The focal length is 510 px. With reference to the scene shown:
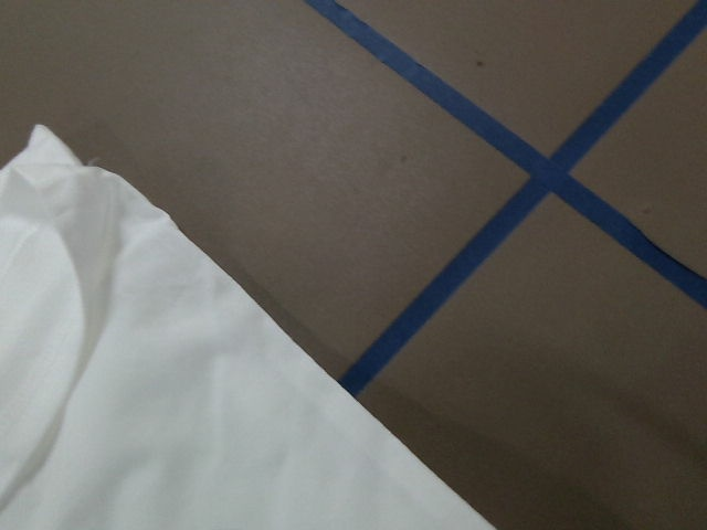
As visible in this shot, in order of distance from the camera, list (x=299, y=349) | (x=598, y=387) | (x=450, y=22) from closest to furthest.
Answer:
(x=598, y=387) → (x=299, y=349) → (x=450, y=22)

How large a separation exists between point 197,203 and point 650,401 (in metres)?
0.206

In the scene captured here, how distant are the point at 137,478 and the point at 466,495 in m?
0.135

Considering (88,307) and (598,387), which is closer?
(598,387)

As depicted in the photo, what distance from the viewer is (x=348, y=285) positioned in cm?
21.8

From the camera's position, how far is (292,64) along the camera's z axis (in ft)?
0.809

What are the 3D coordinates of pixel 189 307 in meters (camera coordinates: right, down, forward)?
(-0.073, 0.020, 0.227)

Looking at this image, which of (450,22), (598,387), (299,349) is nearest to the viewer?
(598,387)

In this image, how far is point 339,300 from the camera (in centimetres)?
21.7

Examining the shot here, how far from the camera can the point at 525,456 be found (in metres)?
0.191

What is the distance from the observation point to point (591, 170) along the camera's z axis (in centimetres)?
20.9

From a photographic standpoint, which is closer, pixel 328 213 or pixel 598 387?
pixel 598 387

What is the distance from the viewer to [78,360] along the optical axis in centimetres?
23.2

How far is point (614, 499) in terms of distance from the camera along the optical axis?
182 millimetres

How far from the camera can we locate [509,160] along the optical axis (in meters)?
0.216

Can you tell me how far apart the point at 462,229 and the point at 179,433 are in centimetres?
14.6

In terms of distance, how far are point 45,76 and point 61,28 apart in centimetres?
3.0

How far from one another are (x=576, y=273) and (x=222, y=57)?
7.65 inches

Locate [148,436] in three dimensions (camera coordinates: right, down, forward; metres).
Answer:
(-0.087, 0.073, 0.216)

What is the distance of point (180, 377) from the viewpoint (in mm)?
221

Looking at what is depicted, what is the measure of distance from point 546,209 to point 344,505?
5.55 inches

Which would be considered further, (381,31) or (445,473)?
(381,31)

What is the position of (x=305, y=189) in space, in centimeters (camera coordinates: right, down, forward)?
(-2.2, -3.4, 23.1)
